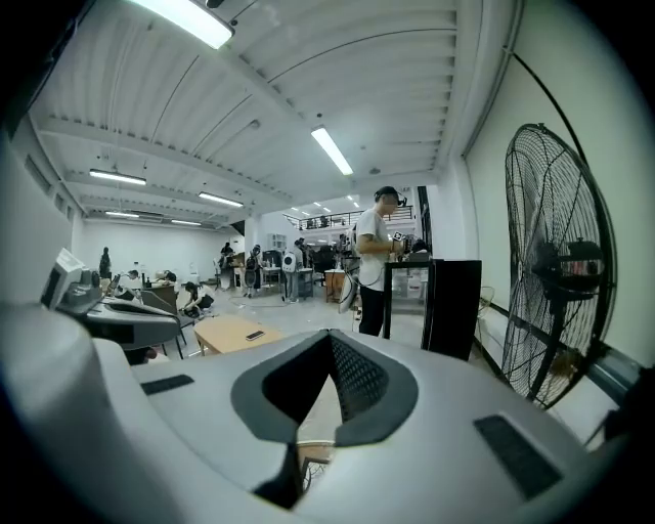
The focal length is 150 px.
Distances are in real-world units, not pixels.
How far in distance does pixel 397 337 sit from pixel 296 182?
382.2 centimetres

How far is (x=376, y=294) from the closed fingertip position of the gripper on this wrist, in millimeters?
1246

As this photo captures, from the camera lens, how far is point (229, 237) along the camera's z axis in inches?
212.93

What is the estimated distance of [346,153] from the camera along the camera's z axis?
251.9cm

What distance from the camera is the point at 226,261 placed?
4.70 meters

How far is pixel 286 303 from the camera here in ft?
12.14

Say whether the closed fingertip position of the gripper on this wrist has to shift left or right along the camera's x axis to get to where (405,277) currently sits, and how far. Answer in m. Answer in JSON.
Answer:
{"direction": "right", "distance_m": 0.554}

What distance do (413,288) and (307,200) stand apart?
407.1cm

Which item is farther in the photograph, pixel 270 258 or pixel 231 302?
pixel 270 258

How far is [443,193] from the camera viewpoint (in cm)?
259.5

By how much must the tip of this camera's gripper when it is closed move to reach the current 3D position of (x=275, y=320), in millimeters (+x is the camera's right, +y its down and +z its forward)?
(-991, 1171, 2477)

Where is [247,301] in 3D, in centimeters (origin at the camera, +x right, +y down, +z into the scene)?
(-221.8, 127.1, 370.5)

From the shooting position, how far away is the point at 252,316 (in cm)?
271.6

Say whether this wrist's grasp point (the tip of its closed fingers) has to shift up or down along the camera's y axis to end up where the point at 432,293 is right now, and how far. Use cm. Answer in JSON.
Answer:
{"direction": "down", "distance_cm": 24.8}

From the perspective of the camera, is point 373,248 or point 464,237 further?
point 464,237

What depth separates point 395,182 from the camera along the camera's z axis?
11.045 feet

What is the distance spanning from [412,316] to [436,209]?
11.058 ft

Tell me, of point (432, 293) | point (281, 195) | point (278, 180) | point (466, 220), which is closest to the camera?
point (432, 293)

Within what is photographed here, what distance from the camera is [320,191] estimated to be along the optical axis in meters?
4.15

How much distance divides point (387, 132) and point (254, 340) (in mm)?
3103

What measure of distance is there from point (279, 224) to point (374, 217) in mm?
4585

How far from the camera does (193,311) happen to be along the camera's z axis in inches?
97.93

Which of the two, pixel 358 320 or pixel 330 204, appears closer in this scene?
pixel 358 320

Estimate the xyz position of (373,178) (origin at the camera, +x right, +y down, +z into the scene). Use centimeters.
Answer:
(105.0, -186.4, 354.5)

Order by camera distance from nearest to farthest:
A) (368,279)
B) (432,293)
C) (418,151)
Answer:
(432,293) < (368,279) < (418,151)

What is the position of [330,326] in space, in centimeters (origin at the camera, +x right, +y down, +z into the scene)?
(-1.1, 119.6, 236.7)

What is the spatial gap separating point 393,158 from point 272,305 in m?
4.17
